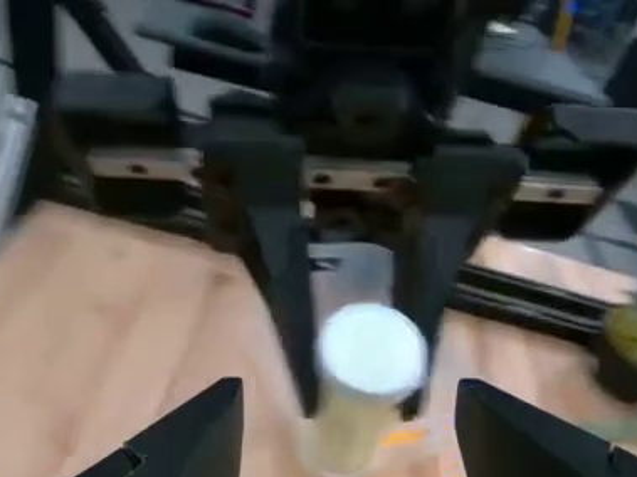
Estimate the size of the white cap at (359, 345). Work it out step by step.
Actual span ≈ 2.8 cm
Opposite edges: (319, 332), (426, 368)
Span in pixels = √((426 - 319)² + (368 - 332)²) = 113 px
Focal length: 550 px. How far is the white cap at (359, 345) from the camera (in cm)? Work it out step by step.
Distance from the camera = focal length · actual span / span in pixels = 550 · 2.8 / 113 = 13.6 cm
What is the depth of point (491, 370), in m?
0.550
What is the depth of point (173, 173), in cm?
17.7
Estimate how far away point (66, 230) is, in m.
0.544
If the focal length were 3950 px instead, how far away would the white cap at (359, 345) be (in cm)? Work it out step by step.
Distance from the camera = focal length · actual span / span in pixels = 3950 · 2.8 / 113 = 97.9 cm
